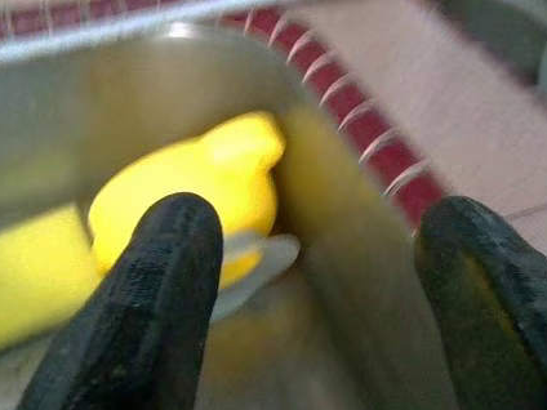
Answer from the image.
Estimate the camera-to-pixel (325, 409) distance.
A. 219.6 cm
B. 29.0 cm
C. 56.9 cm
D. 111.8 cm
B. 29.0 cm
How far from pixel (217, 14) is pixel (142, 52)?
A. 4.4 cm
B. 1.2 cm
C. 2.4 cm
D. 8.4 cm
A. 4.4 cm
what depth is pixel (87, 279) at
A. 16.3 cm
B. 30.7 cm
B. 30.7 cm
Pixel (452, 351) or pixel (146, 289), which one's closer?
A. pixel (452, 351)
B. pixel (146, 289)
B. pixel (146, 289)
